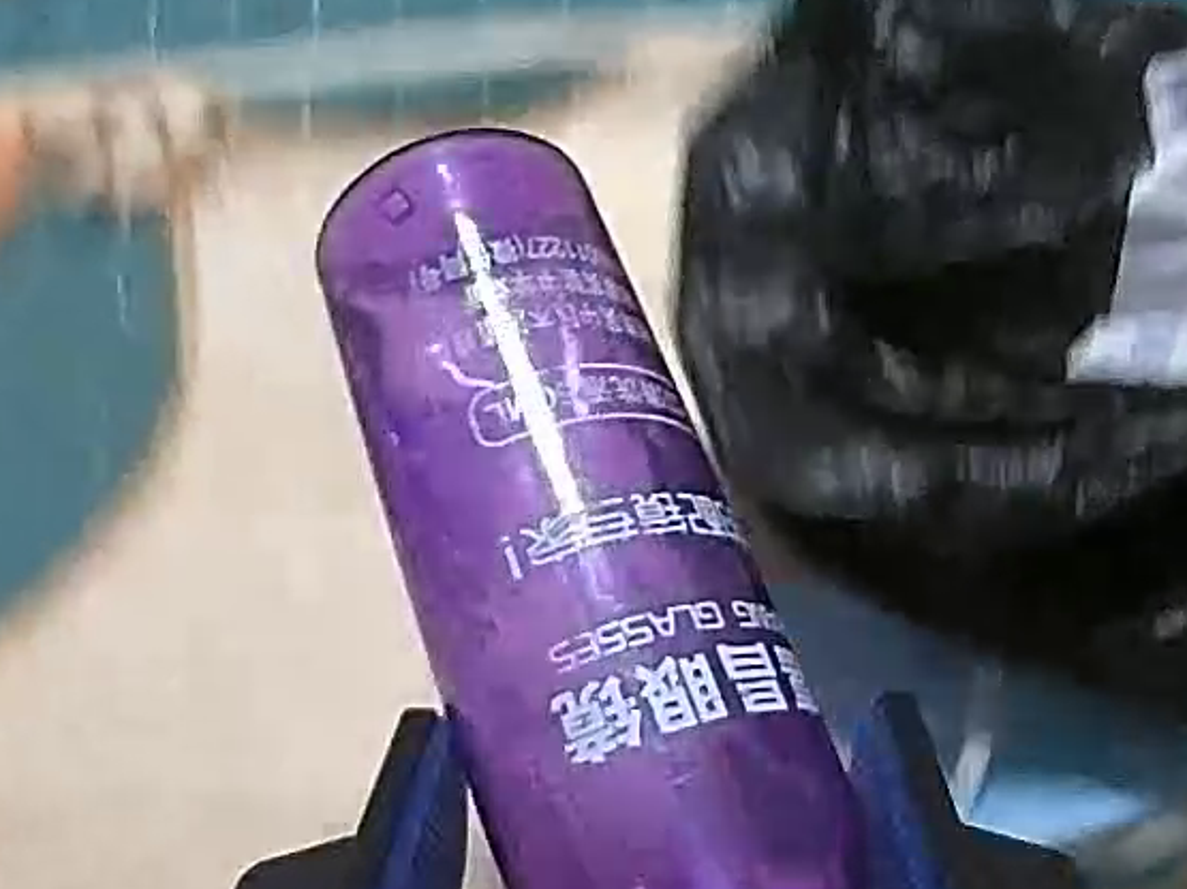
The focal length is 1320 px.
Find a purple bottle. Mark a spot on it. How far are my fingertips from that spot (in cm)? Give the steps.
Where the fingertips would meet: pixel (664, 764), depth ≈ 13.1 cm
Purple bottle: pixel (646, 751), depth ≈ 10.2 cm
Forward = object depth - fingertip depth = 10.2 - 13.1 = -2.9 cm
Right of the fingertips ≈ -0.1 cm
Down from the fingertips ≈ -0.9 cm
Straight-line distance = sqrt(forward^2 + right^2 + down^2) = sqrt((-2.9)^2 + (-0.1)^2 + (-0.9)^2) = 3.0 cm
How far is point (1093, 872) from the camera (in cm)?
18.6
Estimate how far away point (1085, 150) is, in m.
0.176
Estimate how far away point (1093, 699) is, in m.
0.177
